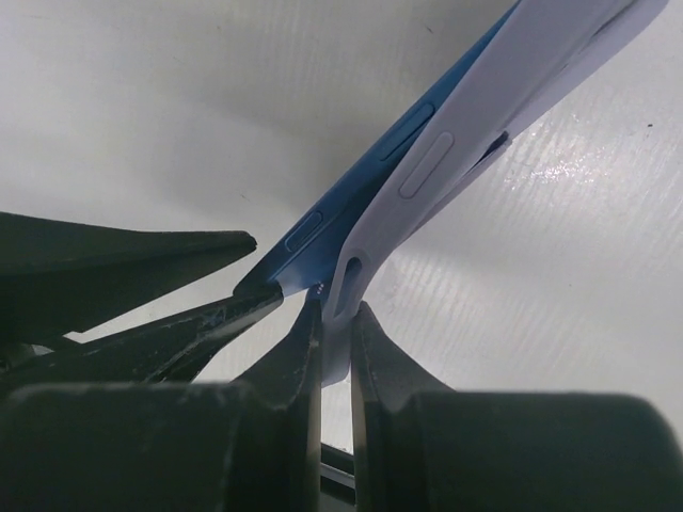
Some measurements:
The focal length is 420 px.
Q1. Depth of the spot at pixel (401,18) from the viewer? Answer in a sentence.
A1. Along the camera's viewing axis, the spot at pixel (401,18) is 16.4 cm out.

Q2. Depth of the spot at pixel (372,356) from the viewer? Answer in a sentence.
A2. Along the camera's viewing axis, the spot at pixel (372,356) is 9.3 cm out.

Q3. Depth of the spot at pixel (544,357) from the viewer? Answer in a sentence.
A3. Along the camera's viewing axis, the spot at pixel (544,357) is 19.8 cm out.

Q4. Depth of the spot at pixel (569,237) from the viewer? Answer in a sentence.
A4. Along the camera's viewing axis, the spot at pixel (569,237) is 17.6 cm out.

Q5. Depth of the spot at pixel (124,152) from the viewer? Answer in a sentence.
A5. Along the camera's viewing axis, the spot at pixel (124,152) is 21.4 cm out.

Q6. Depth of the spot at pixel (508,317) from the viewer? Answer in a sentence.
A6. Along the camera's viewing axis, the spot at pixel (508,317) is 19.5 cm out.

